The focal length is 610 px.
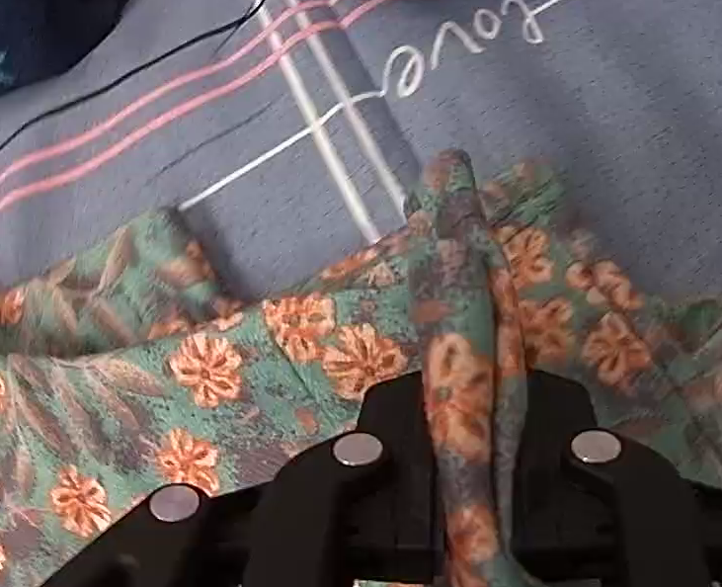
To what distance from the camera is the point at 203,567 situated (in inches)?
2.68

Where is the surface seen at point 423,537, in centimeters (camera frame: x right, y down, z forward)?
(0.6, 3.0, 7.1)

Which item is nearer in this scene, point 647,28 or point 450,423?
point 450,423

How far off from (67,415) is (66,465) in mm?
15

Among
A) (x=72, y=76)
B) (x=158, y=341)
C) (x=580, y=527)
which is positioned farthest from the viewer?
(x=72, y=76)

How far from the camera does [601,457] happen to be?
0.073m

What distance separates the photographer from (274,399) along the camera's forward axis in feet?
0.488

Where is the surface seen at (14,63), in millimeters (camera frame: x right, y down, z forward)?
(-158, -90, 223)

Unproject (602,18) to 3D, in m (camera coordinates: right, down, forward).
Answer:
(0.089, -0.102, 0.197)

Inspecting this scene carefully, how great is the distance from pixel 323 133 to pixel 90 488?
5.32 inches

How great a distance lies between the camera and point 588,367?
15.0cm

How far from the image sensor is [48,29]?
8.71 inches

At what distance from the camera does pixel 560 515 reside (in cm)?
7.0

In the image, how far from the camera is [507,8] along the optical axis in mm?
205

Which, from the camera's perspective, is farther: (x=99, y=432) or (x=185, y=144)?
(x=185, y=144)

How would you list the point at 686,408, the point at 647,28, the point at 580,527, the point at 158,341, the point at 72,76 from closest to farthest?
the point at 580,527, the point at 686,408, the point at 158,341, the point at 647,28, the point at 72,76

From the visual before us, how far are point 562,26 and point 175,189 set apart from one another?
15.2cm

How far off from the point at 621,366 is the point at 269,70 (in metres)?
0.158

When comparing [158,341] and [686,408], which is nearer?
[686,408]

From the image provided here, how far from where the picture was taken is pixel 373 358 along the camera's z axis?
14.8 centimetres

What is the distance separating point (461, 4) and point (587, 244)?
0.356 feet

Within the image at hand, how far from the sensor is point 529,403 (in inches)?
3.51

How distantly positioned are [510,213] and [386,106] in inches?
2.35
